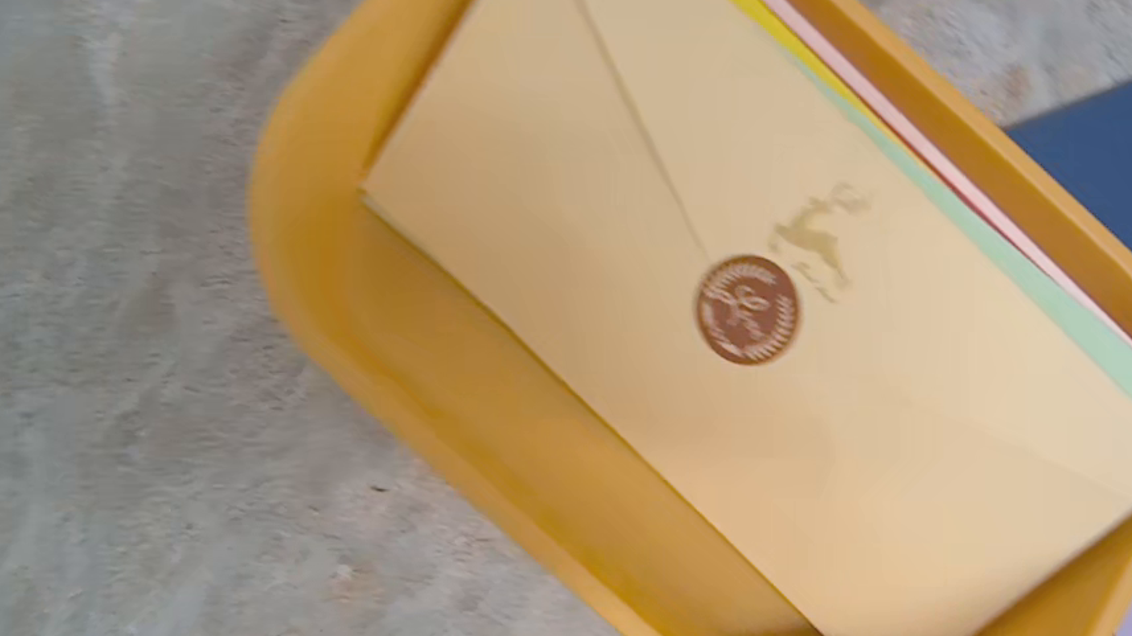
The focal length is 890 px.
**Question:** From which side should air be blown at the round brown seal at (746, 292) to move it toward the photo's middle, right or left?
[a] left
[b] right
**Answer:** [b] right

**Question:** Is more or less of the round brown seal found on the photo's right half than on its left half?
[a] less
[b] more
**Answer:** [b] more

**Question:** Which item needs a wide doorway for the arm to carry it through, the pale yellow paper envelope or the round brown seal?
[a] the round brown seal
[b] the pale yellow paper envelope
**Answer:** [b] the pale yellow paper envelope

**Question:** If told to leave out the narrower object, which of the pale yellow paper envelope or the round brown seal would you keep?
[a] the round brown seal
[b] the pale yellow paper envelope
**Answer:** [b] the pale yellow paper envelope

